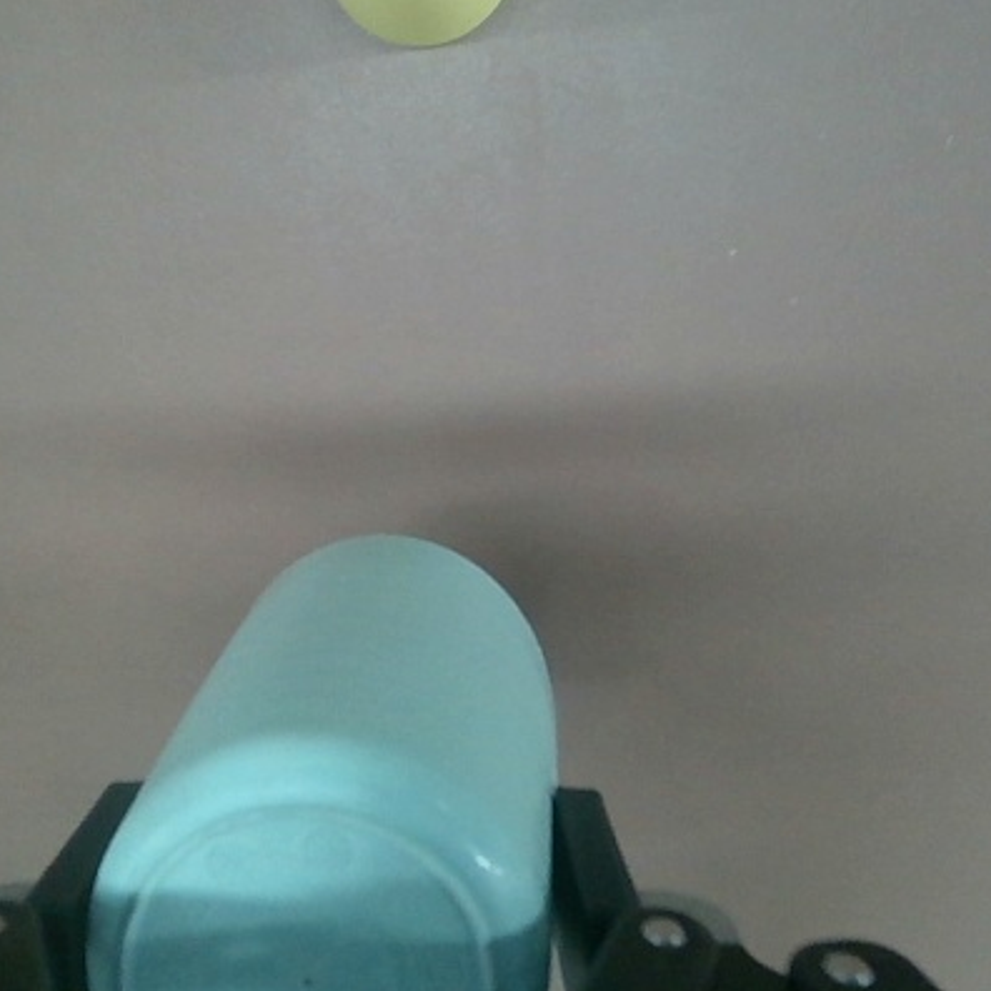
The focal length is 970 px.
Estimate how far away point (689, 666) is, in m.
0.433
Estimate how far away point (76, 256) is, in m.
0.411
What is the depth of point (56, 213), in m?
0.407
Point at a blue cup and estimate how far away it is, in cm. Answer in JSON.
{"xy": [321, 902], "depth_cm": 11.4}
